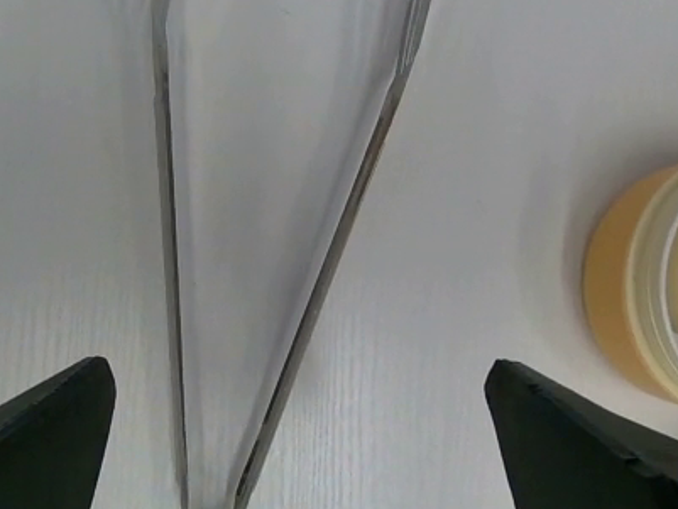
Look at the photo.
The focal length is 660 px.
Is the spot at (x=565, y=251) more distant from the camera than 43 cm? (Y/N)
N.
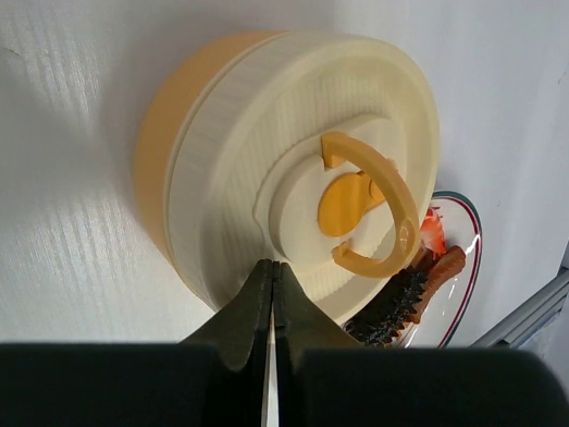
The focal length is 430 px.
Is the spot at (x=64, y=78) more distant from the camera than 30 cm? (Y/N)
N.
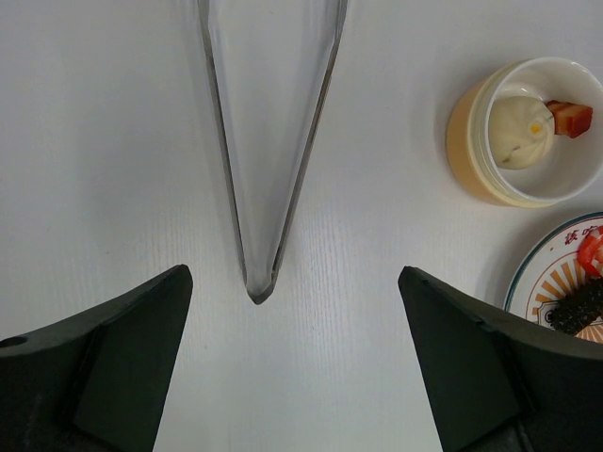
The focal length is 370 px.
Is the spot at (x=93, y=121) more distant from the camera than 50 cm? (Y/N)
N.
